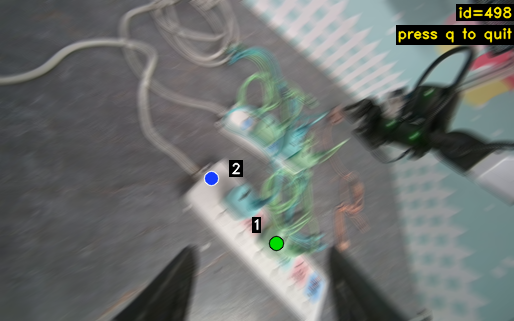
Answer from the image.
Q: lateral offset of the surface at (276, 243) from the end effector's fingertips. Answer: 25 millimeters to the right, roughly.
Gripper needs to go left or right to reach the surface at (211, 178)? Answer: From what I can see, left.
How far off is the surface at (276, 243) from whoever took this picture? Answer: I'd estimate 252 millimeters.
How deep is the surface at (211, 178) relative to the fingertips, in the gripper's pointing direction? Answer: Roughly 163 millimeters ahead of the tips.
